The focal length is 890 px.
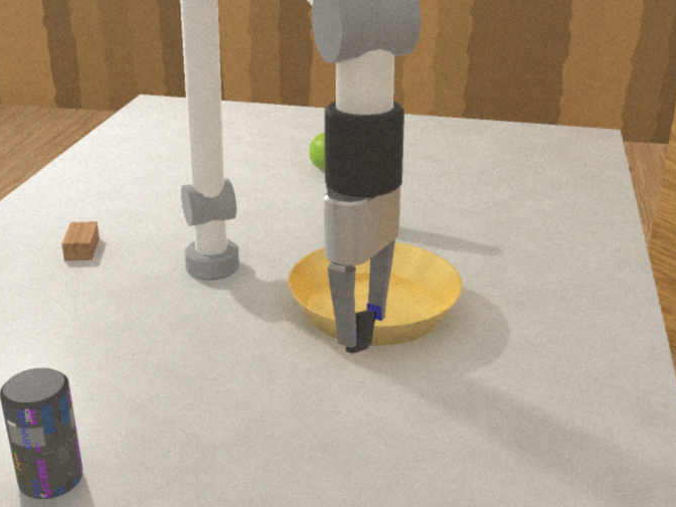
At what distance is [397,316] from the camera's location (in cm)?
122.0

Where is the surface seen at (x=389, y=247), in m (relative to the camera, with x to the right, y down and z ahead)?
(0.047, -0.005, 0.806)

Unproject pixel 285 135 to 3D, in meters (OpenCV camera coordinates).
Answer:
(-0.110, -0.248, 1.861)

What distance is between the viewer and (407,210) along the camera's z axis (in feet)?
5.033

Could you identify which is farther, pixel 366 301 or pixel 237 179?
pixel 237 179

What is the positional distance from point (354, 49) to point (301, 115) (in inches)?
51.63

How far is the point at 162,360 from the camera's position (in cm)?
112.7

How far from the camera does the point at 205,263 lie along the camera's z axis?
1.295m

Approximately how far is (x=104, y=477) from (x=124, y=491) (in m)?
0.033

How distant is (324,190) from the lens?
1.607 metres

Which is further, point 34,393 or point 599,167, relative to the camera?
point 599,167

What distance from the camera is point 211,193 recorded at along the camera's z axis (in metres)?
1.261

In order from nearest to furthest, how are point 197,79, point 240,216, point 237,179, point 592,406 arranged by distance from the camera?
point 592,406
point 197,79
point 240,216
point 237,179

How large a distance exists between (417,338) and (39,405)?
51.2cm

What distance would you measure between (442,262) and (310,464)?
42.7 centimetres

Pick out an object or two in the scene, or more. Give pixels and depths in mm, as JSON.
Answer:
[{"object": "can", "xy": [41, 433], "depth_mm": 865}, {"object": "block", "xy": [80, 240], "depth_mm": 1355}, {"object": "plug", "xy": [363, 330], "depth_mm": 808}]

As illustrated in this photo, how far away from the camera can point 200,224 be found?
1287 mm

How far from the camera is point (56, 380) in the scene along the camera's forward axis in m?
0.881
